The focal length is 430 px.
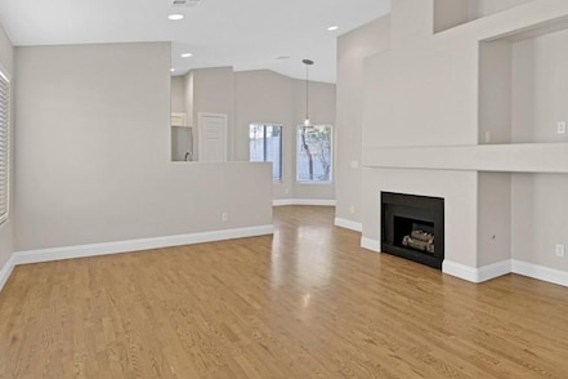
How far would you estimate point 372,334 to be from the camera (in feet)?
10.5

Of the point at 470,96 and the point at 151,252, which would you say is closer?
the point at 470,96

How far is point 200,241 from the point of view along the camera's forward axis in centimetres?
662

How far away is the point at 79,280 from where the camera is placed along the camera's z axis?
15.8ft

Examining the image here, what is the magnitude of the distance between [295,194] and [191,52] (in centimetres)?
527

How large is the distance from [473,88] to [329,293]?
2535mm

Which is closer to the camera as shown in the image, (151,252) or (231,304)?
(231,304)

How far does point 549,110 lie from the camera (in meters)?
4.20

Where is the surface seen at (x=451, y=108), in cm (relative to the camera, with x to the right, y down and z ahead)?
(183, -88, 457)

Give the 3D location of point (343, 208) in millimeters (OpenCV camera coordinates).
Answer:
(1066, 323, 7706)

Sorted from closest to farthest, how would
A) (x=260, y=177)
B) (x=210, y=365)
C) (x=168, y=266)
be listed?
1. (x=210, y=365)
2. (x=168, y=266)
3. (x=260, y=177)

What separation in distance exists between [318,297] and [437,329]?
1145 millimetres

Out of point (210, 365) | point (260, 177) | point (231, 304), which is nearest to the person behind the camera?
point (210, 365)

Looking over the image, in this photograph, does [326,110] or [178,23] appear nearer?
[178,23]

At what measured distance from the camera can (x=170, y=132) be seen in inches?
258

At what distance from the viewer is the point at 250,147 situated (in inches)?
435

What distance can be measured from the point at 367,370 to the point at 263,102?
896 centimetres

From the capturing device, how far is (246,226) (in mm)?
7066

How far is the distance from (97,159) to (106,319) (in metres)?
2.83

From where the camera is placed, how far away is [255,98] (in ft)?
35.6

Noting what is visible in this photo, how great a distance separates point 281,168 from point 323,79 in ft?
8.47

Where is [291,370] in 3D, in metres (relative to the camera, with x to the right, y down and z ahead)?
(0.05, 1.10, 2.73)

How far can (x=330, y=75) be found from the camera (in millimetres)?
10523
